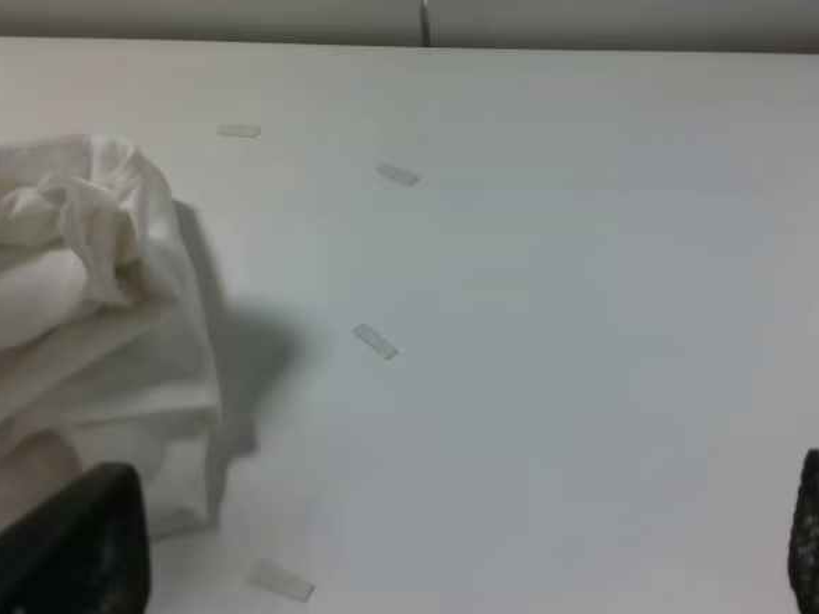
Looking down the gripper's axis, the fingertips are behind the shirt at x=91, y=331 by 18.3 cm.
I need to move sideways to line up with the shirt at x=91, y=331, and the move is 13.0 cm to the left.
